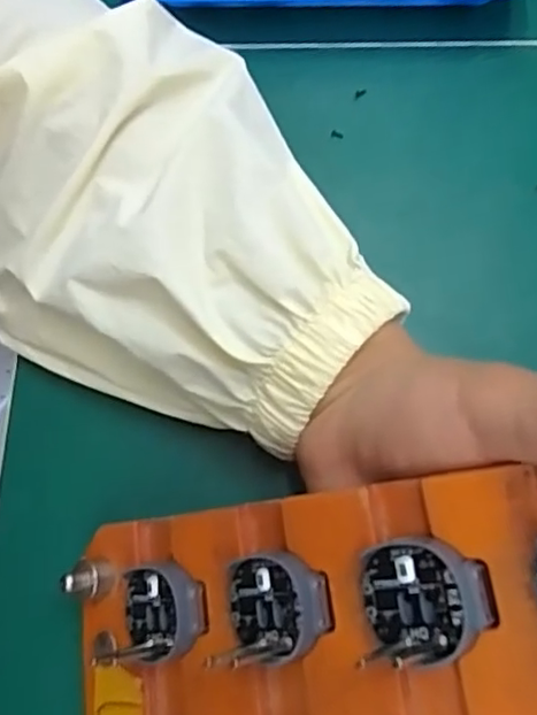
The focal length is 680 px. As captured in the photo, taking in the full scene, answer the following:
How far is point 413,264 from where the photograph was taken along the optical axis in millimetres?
267

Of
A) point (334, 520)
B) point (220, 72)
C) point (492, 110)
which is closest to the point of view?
point (334, 520)

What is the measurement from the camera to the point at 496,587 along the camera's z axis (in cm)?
15.4

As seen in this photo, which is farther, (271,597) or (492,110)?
(492,110)

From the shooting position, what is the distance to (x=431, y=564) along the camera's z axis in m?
0.160

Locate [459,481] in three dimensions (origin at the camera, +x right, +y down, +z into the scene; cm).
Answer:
(4.3, 2.7, 16.0)

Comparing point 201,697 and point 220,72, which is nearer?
point 201,697

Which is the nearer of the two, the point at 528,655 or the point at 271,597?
the point at 528,655

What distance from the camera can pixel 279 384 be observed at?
206mm

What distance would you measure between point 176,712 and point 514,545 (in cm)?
11.1

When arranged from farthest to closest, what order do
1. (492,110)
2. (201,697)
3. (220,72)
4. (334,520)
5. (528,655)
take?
(492,110), (220,72), (201,697), (334,520), (528,655)

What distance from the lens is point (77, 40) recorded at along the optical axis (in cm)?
21.0

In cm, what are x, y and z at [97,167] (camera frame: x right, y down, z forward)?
(-5.7, -6.4, 21.9)

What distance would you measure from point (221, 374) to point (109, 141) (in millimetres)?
86

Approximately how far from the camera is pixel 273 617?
0.183m

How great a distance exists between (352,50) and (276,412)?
168 millimetres

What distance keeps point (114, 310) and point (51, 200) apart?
49mm

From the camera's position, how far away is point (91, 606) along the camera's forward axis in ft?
0.736

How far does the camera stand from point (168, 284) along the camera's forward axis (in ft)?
0.658

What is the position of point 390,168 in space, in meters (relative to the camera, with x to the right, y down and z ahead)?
(0.050, -0.078, 0.269)

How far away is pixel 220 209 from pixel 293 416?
0.218 ft

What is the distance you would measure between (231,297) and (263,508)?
6.2 cm

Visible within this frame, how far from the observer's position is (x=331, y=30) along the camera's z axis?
0.281 metres
